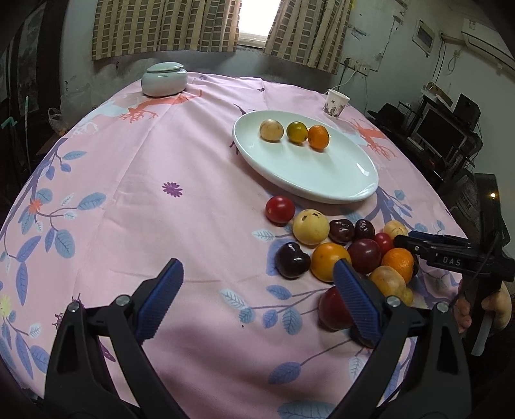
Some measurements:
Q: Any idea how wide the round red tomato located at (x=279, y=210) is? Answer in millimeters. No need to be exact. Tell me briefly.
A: The round red tomato located at (x=279, y=210): about 32 millimeters.
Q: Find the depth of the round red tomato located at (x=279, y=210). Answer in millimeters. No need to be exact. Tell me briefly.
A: Close to 206 millimeters.
